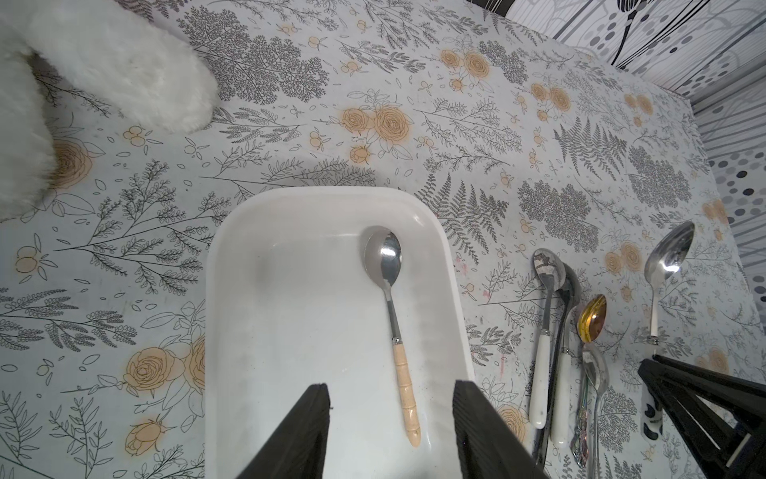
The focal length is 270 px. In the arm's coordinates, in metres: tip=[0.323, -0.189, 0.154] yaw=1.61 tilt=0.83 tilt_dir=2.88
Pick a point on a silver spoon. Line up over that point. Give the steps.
Silver spoon: at (594, 363)
Going straight down, the gripper lands at: (335, 360)
Error right in the image ≈ 0.283 m
Error up in the image ≈ -0.010 m
Image right, in the arm's axes = (cos(yaw), sin(yaw)) = (cos(1.61), sin(1.61)) = (-0.039, 0.999)
Image up, in the arm's axes = (-sin(yaw), cos(yaw)) = (-0.999, -0.039)
Move = error right * image right + error up * image up = 0.283 * (-0.039, 0.999) + (-0.010) * (-0.999, -0.039) = (-0.001, 0.283) m
Target = tip + move = (0.323, -0.189) + (-0.001, 0.283) = (0.322, 0.094) m
Distance to move = sqrt((-0.001)^2 + 0.283^2) = 0.283 m
Lined up before the move (within 0.02 m)? 0.283 >= 0.02, so no
